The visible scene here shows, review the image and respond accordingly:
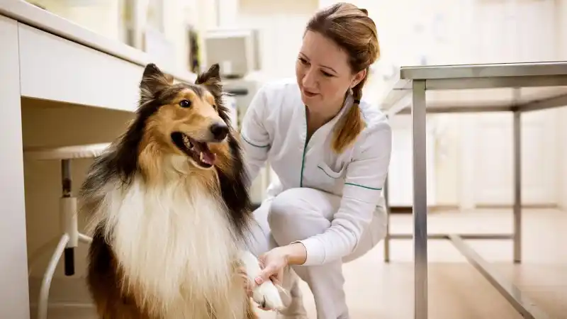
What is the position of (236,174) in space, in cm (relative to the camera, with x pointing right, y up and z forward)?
(-11, -3, 108)

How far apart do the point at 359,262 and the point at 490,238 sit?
746 millimetres

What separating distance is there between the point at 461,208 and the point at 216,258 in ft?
12.7

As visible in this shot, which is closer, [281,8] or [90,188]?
[90,188]

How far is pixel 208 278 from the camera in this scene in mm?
1015

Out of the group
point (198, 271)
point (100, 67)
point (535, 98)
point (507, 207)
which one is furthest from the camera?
point (507, 207)

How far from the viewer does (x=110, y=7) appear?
2236 millimetres

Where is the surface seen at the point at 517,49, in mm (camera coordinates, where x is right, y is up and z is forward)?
(2257, 1065, 4461)

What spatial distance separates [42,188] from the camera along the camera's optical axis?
182cm

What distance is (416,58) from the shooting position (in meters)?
4.43

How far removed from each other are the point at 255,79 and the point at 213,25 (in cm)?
100

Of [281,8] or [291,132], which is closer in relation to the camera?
[291,132]

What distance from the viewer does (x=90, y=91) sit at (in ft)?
4.16

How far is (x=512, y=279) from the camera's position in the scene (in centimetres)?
204

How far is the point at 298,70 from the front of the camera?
4.36 ft

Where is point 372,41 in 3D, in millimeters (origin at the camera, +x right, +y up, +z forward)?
(252, 334, 1308)

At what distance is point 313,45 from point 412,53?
3.48m

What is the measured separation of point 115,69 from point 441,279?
5.35 ft

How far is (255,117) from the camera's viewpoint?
151 cm

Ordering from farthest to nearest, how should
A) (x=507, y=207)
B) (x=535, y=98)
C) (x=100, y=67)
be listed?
(x=507, y=207) → (x=535, y=98) → (x=100, y=67)

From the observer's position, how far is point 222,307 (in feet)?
3.44

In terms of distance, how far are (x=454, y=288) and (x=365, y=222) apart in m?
0.86

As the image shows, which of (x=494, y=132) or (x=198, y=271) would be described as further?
(x=494, y=132)
